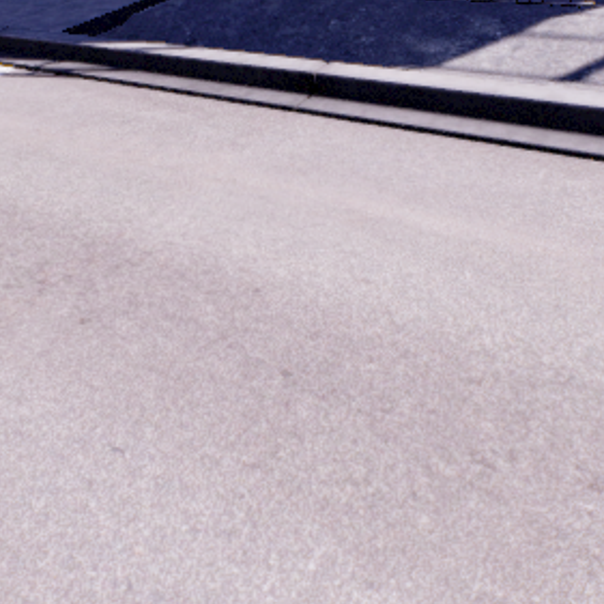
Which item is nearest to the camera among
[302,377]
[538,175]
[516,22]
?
[302,377]

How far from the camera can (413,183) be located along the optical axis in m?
5.49

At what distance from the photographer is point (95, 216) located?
5.10m

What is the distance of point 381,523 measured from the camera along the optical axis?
10.2 feet

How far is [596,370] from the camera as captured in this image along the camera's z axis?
3889mm

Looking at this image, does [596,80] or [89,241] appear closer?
[89,241]

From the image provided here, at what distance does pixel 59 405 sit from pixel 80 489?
1.85 feet

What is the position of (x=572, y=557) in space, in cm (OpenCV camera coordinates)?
(98, 94, 305)

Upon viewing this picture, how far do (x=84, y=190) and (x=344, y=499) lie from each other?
11.4 ft

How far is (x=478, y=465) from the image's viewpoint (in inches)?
133

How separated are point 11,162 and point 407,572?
190 inches

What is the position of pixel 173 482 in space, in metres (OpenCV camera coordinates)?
(-0.61, 0.81, 3.21)

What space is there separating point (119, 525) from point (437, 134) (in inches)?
175

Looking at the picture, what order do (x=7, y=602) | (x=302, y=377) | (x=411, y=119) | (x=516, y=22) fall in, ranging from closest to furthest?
(x=7, y=602), (x=302, y=377), (x=411, y=119), (x=516, y=22)

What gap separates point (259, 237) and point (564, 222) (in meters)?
2.03

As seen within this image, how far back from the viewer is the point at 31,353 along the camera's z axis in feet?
12.6

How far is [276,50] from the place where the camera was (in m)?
8.97

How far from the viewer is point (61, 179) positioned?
5602mm

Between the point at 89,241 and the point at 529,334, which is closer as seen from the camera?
the point at 529,334

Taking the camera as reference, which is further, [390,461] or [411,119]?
[411,119]

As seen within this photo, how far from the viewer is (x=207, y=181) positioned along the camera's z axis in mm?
5545

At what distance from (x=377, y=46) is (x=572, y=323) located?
18.5 feet

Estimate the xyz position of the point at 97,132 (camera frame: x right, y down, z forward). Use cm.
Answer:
(-202, -168, 641)
